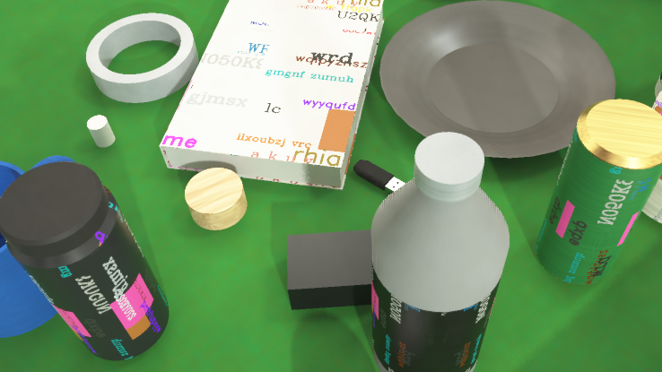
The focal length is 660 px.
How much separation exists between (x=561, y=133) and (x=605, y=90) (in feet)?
0.201

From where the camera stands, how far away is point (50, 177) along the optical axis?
360mm

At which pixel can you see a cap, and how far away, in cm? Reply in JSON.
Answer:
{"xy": [100, 131], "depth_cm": 55.3}

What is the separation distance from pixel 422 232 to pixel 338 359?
0.166 metres

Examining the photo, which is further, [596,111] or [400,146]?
[400,146]

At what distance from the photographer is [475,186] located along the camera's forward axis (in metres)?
0.289

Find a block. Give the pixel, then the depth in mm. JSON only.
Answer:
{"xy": [329, 269], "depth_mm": 447}

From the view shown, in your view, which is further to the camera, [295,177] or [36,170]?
[295,177]

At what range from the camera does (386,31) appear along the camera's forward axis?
64.2cm

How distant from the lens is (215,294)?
18.61 inches

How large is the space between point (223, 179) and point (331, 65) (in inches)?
5.68

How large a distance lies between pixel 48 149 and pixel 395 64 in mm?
309

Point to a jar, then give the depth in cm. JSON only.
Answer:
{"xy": [83, 258], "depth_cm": 35.0}

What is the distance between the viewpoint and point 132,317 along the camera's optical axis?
16.15 inches

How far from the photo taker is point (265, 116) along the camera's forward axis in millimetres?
541

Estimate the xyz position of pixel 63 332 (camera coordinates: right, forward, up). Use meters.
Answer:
(-0.186, 0.461, -0.102)

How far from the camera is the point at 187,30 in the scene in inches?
24.46

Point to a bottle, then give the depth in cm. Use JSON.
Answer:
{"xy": [435, 269], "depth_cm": 30.9}

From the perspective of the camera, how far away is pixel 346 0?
630mm

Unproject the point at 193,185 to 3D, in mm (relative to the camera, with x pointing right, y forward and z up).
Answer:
(-105, 508, 1)
